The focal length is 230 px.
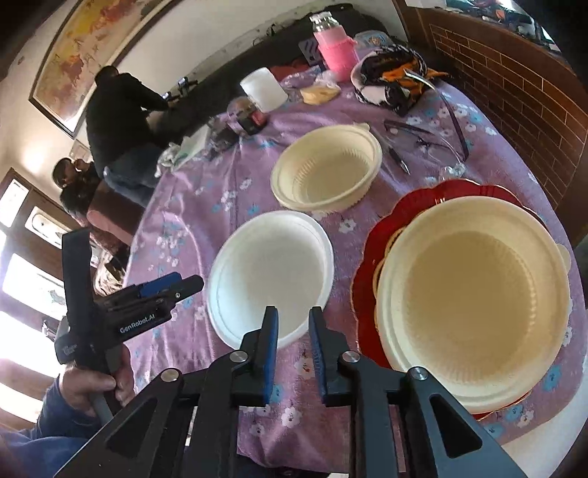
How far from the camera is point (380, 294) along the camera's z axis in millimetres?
140

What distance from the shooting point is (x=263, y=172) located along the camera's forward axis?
38.7 centimetres

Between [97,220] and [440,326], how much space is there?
1.79m

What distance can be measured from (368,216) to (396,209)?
2.45 inches

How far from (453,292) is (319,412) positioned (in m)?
0.16

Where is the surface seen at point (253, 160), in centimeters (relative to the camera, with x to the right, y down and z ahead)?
(-7.5, -18.6, 42.2)

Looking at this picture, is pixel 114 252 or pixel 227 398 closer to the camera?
pixel 227 398

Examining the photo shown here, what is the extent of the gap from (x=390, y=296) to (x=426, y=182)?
16.5 centimetres

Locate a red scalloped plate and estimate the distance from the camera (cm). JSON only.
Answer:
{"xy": [400, 213], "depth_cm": 18.9}

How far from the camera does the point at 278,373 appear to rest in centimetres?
21.8

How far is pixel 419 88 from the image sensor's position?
25.8 centimetres

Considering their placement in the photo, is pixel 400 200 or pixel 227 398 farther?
pixel 400 200

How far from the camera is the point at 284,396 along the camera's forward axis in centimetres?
19.9

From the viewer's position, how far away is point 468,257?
13.6 centimetres

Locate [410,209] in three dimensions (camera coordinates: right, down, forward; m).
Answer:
(0.112, -0.041, 0.188)

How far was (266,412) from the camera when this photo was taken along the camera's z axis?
19.7 cm

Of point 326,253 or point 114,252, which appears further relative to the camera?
point 114,252

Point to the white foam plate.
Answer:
(270, 272)

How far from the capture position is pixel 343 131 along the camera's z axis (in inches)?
10.70
